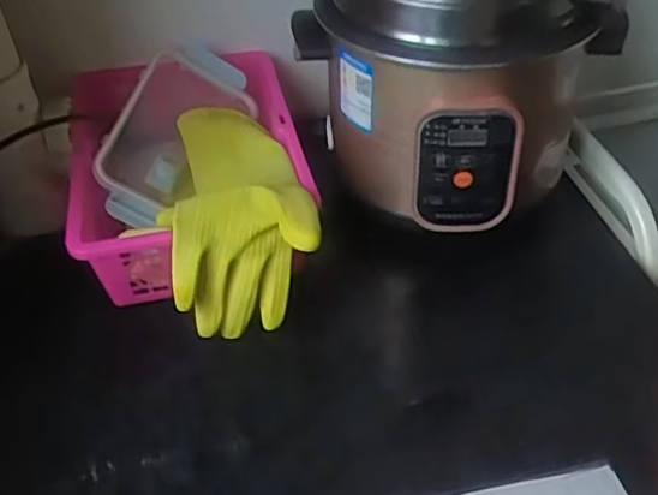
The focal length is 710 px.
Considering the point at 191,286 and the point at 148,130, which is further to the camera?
the point at 148,130

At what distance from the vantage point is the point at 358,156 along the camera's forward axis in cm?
64.2

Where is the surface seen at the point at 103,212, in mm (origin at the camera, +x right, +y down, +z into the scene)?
(-196, -31, 614)

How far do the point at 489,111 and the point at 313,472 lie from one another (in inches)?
11.76

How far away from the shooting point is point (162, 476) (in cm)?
50.3

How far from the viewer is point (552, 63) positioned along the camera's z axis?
53.4 centimetres

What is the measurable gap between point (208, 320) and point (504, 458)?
24.8 cm

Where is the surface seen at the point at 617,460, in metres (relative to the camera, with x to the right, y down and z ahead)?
(0.203, 0.150, 0.496)

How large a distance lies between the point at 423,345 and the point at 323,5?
28.6 cm

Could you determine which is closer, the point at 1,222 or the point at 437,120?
the point at 437,120

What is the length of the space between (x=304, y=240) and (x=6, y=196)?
32.2 centimetres

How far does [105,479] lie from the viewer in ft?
1.651

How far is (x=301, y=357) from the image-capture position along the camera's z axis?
1.946ft

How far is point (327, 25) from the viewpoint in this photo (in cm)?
56.4

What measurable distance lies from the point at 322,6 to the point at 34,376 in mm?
382

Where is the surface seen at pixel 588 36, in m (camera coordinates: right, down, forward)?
(0.199, -0.162, 0.541)

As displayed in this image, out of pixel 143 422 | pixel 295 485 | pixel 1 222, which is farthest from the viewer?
pixel 1 222

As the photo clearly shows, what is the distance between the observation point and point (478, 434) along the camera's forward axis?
52.1cm

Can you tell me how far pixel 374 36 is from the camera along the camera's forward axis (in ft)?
1.775

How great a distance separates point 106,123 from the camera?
0.630 meters

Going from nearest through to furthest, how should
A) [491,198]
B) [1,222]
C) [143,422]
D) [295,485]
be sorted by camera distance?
1. [295,485]
2. [143,422]
3. [491,198]
4. [1,222]

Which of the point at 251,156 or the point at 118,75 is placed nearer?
the point at 251,156

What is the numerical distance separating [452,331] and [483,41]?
9.21 inches
